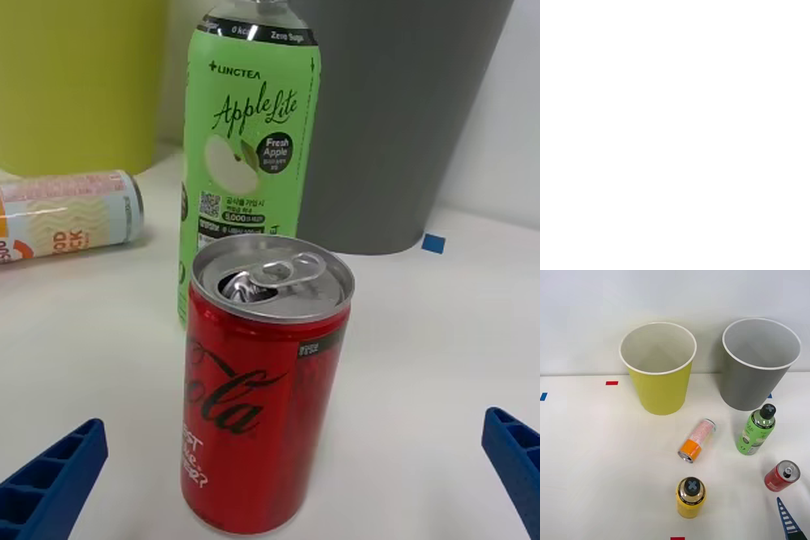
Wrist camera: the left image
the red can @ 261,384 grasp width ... 4.9 centimeters
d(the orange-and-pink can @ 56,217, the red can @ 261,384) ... 23.4 centimeters
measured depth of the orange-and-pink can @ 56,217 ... 32.5 centimeters
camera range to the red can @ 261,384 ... 15.2 centimeters
